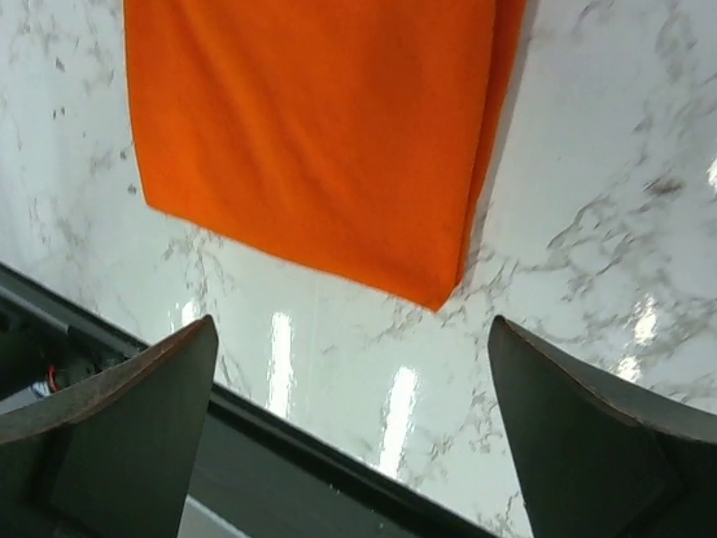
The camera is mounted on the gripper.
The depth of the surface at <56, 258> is 46.7 cm.
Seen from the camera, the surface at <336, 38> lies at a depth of 23.4 cm.
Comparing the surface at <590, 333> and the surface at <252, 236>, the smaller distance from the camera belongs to the surface at <590, 333>.
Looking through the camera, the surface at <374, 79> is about 23.0 cm away.
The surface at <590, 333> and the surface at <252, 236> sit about 18.6 cm from each other.
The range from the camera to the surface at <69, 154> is 39.9 cm.
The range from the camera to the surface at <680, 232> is 20.4 cm.
